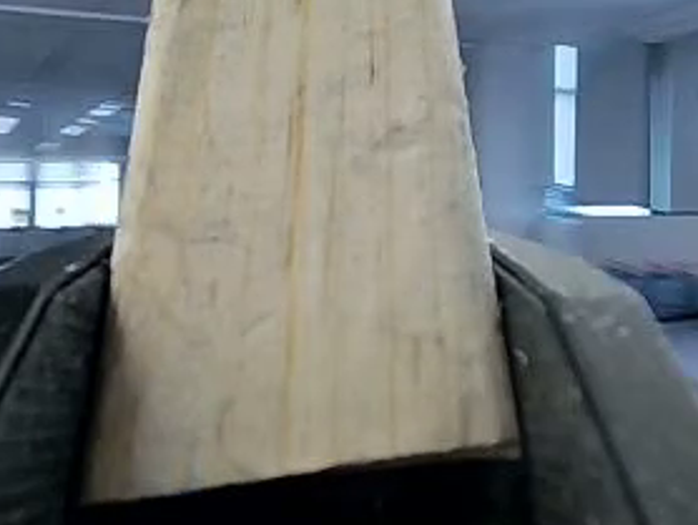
I want to know how far the loose wooden leg at 302,26 is from the camera. Round it.
Answer: 0.09 m
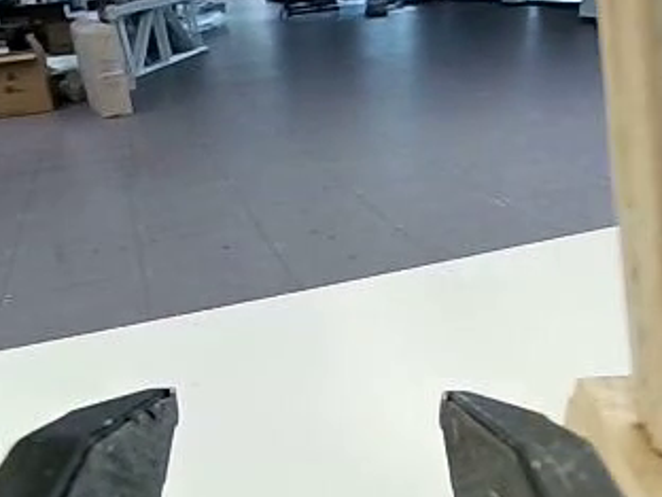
I want to know how far point 334,330 is from the camera. Round it.
Answer: 0.39 m
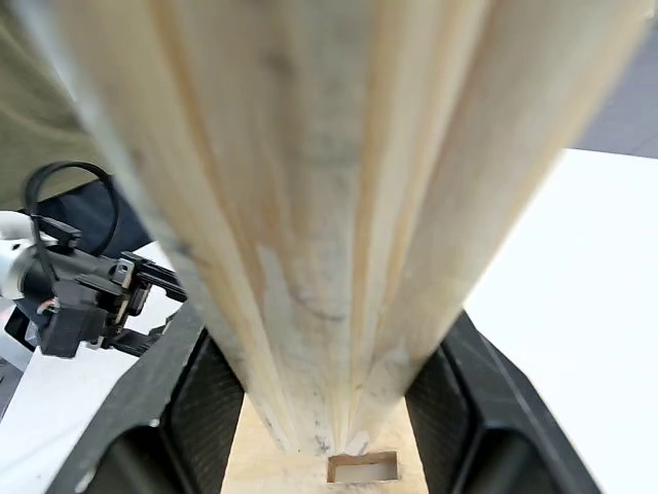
I want to know how far point 223,373 is from the camera. Round it.
Answer: 0.07 m
